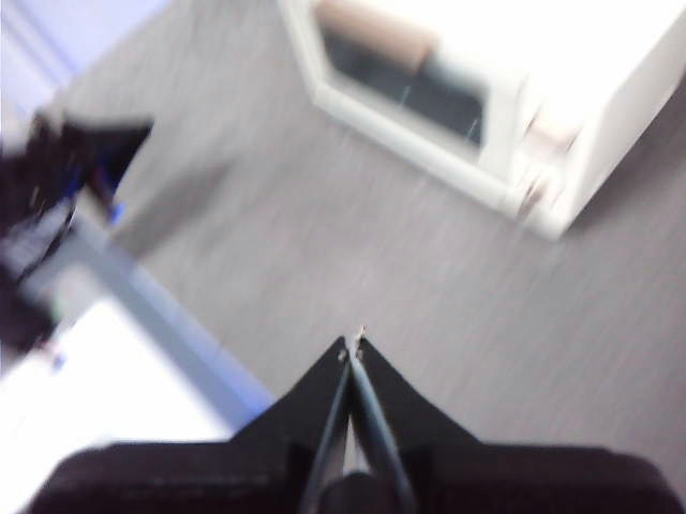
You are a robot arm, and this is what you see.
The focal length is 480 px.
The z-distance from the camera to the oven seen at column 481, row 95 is 41.6 cm.
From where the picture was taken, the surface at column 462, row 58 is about 39.8 cm away.
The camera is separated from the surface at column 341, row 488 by 8.4 cm.
